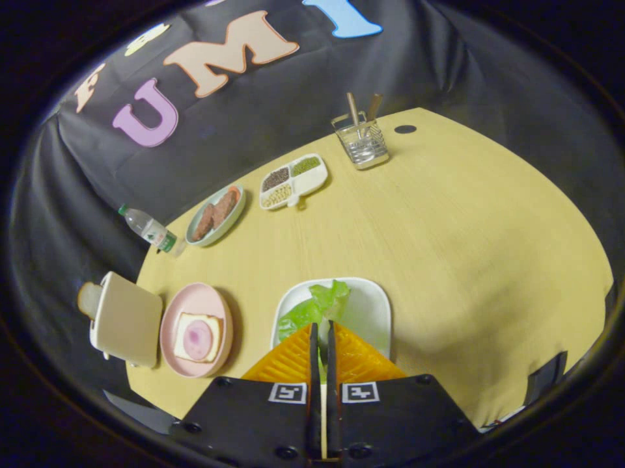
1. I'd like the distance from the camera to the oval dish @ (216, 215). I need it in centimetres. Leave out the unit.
53.2
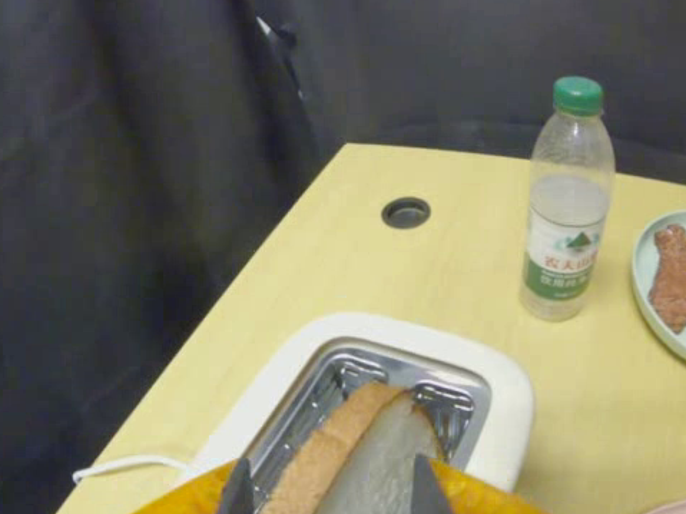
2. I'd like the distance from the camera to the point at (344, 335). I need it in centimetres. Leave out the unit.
22.6
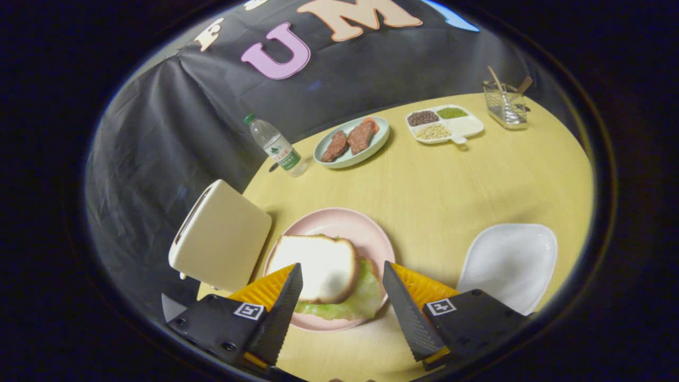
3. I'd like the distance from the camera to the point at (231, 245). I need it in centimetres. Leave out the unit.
27.0
